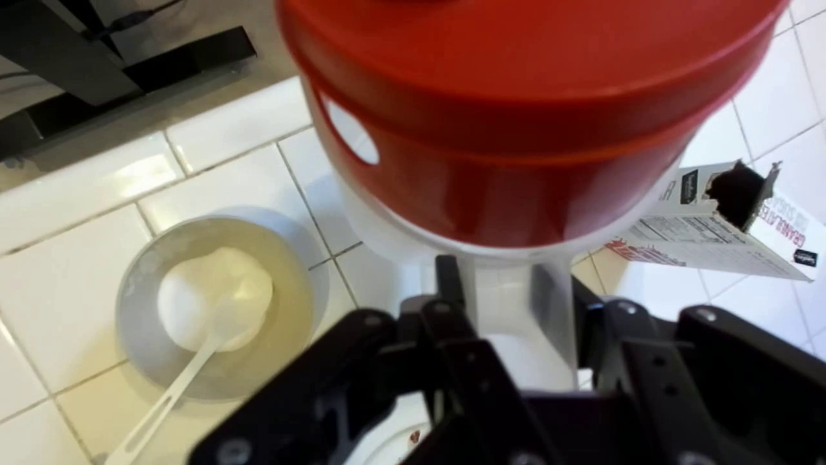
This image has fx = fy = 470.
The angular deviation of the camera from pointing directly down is 15°.
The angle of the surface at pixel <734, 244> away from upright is 3°.
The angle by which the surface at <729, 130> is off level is 0°.
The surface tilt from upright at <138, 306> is 21°.
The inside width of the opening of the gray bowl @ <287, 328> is 0.11 m.
